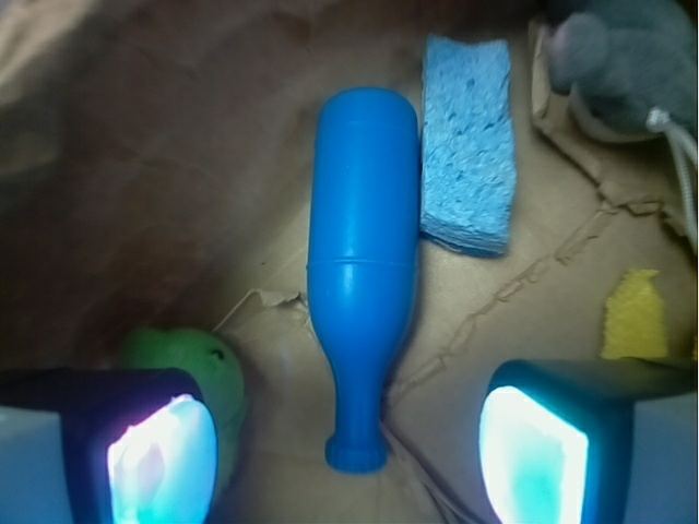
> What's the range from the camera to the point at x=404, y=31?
Roughly 12.3 centimeters from the viewpoint.
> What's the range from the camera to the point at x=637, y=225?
Roughly 10.7 centimeters from the viewpoint.
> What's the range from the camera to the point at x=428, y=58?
Roughly 11.6 centimeters from the viewpoint.
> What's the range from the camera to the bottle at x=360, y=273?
Roughly 10.0 centimeters from the viewpoint.
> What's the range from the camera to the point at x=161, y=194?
Roughly 11.0 centimeters from the viewpoint.
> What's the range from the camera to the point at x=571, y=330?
Roughly 10.7 centimeters from the viewpoint.
